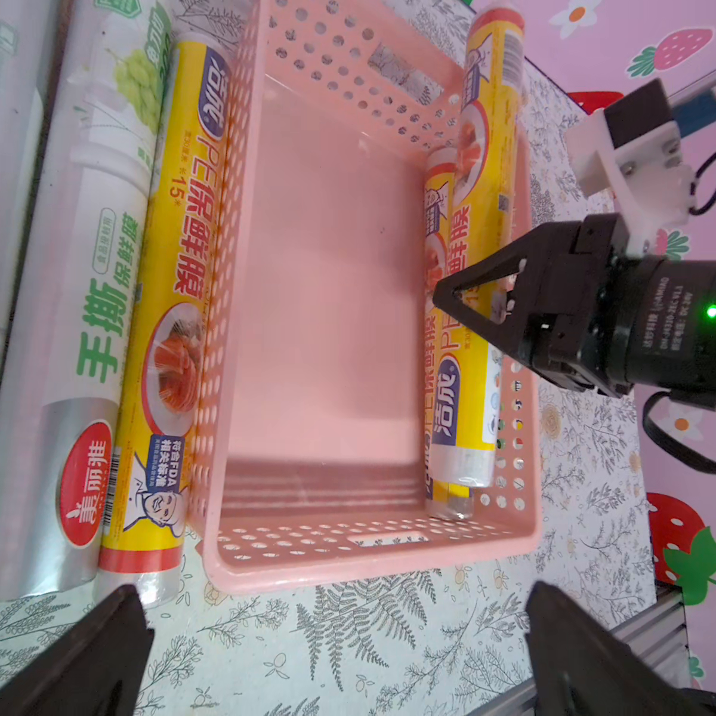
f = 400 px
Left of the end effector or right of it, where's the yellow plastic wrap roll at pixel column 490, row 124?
Looks like right.
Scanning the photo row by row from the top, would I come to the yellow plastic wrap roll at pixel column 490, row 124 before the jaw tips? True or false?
True.
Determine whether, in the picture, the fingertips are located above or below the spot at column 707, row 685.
In the picture, the fingertips are above the spot at column 707, row 685.
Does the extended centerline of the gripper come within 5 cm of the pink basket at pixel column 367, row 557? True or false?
False.
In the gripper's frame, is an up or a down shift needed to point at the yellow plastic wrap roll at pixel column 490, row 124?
Shift up.
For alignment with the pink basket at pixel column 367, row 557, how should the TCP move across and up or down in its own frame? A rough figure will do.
Move the gripper 1 cm right and 9 cm down.
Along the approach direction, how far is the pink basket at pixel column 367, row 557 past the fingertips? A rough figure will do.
About 8 cm along the axis.
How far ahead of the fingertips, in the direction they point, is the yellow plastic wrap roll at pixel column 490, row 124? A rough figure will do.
26 cm or so.
